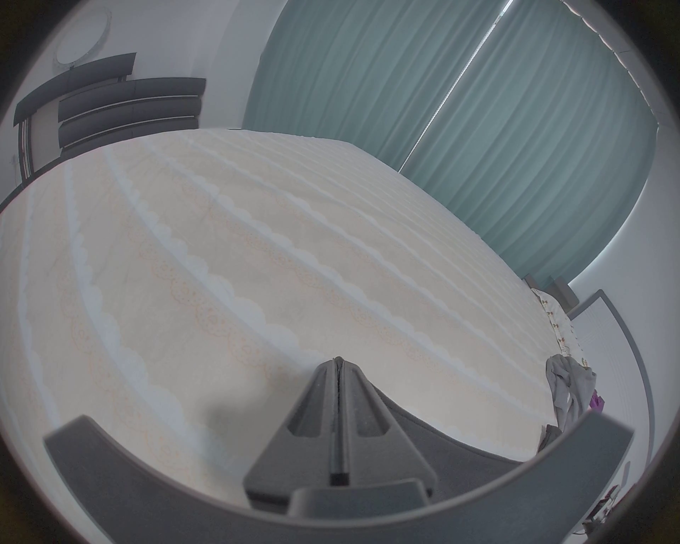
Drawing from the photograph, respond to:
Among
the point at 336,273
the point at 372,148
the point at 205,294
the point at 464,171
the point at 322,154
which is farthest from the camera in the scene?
the point at 372,148

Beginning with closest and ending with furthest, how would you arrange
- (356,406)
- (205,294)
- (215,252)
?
(356,406)
(205,294)
(215,252)

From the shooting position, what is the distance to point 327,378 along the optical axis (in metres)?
0.078

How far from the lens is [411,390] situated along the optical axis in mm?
130

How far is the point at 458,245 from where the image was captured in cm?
47.2

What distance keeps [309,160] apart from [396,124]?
107.0 centimetres

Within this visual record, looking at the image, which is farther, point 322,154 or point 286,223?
point 322,154

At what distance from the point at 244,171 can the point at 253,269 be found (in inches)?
7.58

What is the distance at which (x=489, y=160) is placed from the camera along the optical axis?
86.9cm

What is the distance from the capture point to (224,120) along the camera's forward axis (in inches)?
52.43

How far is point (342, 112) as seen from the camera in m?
1.110

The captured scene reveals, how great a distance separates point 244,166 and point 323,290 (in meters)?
0.246

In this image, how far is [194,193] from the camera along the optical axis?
16.6 centimetres

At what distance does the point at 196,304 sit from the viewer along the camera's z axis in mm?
104

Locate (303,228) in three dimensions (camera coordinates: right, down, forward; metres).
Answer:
(-0.041, -0.049, 0.205)

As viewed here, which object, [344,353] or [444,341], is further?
[444,341]

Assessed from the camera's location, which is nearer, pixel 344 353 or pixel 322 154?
pixel 344 353

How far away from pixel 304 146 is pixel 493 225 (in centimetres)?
134.0

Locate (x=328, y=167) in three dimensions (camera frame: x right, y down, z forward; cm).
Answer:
(-2.7, -25.6, 41.4)

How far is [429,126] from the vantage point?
3.068ft

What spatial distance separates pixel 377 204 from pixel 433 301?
237mm

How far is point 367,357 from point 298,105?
184.7cm

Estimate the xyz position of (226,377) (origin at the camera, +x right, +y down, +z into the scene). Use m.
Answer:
(-0.066, 0.061, 0.088)
